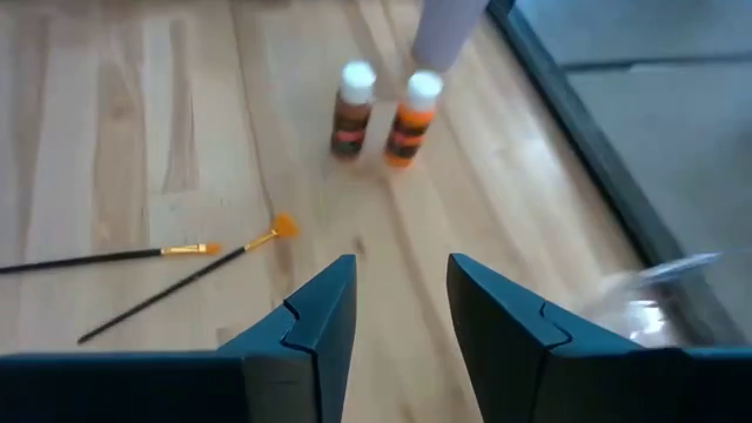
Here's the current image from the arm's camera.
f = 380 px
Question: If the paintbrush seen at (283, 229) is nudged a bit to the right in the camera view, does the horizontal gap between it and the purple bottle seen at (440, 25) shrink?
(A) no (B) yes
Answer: (B)

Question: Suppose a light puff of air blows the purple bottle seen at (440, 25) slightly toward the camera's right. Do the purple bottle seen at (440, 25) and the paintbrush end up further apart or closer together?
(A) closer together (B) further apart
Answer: (B)

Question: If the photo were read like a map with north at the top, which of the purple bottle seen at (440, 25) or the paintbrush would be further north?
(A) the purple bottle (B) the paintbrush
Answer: (A)

